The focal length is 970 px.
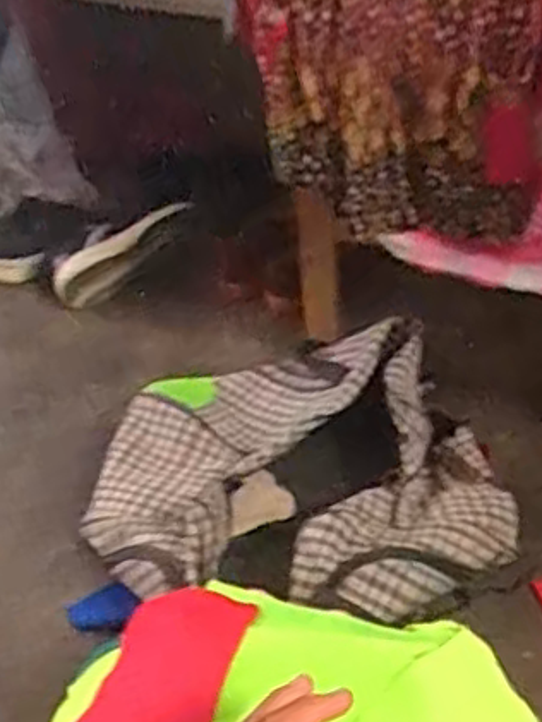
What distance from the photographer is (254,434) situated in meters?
1.154

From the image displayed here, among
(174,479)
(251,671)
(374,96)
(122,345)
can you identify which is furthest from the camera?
(122,345)

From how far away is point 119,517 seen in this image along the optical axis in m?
1.076

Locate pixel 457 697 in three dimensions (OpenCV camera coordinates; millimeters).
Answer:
(121, 219, 608)

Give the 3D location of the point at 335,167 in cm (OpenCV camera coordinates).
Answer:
(6.7, -19.7, 102.7)

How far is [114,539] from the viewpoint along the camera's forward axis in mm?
1059

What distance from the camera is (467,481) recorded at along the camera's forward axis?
1077 mm

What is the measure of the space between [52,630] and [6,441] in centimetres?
30.2

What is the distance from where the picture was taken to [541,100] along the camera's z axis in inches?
36.39

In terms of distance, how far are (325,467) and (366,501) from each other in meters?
0.110

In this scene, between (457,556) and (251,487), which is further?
(251,487)

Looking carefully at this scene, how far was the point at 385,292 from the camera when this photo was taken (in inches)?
48.90

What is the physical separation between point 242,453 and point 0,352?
432 millimetres

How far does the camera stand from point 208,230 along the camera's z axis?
1360 mm

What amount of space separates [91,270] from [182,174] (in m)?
0.180

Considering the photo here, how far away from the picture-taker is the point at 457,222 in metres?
1.046

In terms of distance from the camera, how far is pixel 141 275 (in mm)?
1383

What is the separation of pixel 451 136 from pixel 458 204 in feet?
0.259

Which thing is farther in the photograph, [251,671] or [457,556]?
[457,556]

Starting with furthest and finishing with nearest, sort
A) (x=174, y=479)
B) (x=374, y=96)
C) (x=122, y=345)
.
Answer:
(x=122, y=345) → (x=174, y=479) → (x=374, y=96)

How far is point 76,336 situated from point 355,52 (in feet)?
2.006

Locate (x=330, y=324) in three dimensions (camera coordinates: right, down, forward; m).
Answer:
(0.080, -0.046, 1.313)

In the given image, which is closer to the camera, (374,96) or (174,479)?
(374,96)
